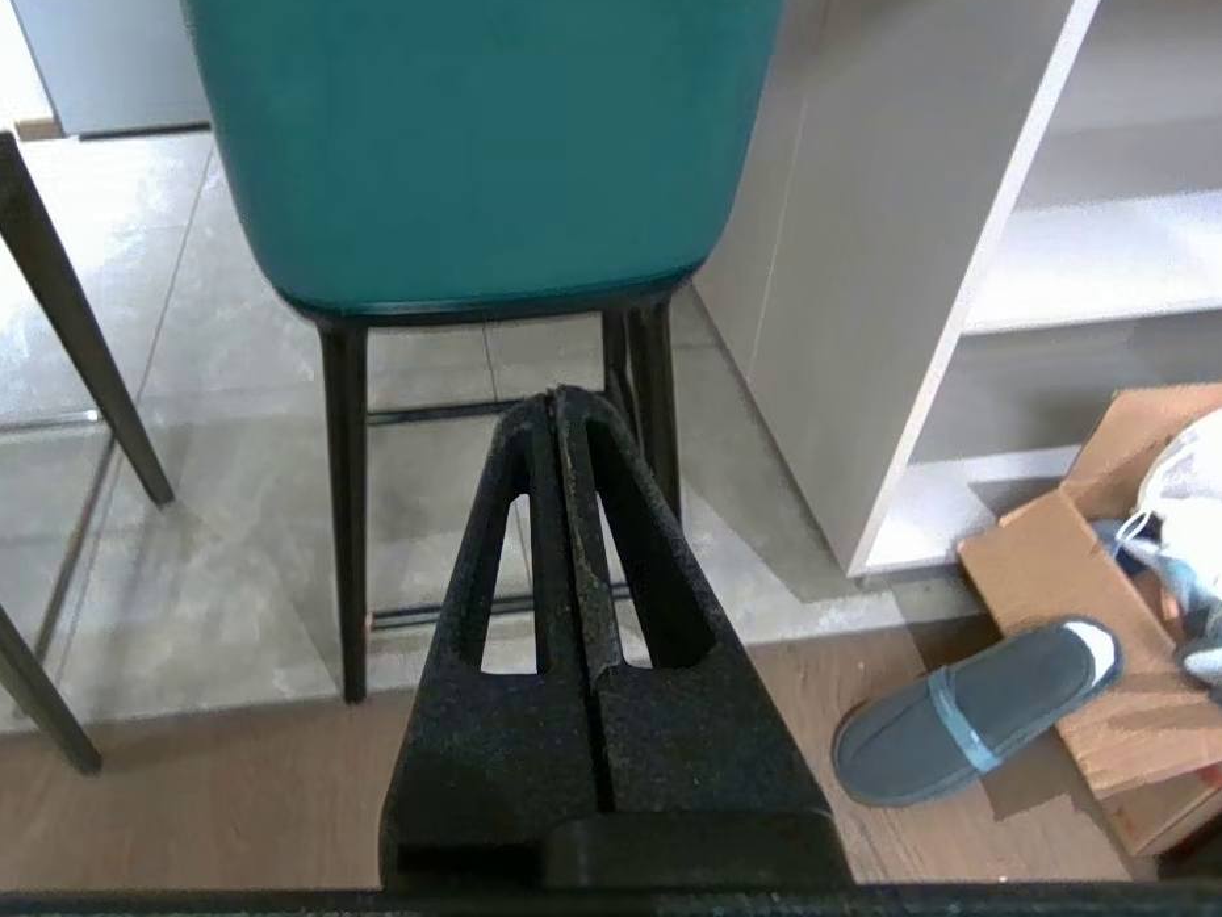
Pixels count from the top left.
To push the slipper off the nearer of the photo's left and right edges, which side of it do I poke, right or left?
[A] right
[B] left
[B]
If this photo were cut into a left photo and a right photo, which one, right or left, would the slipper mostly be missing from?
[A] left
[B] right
[A]
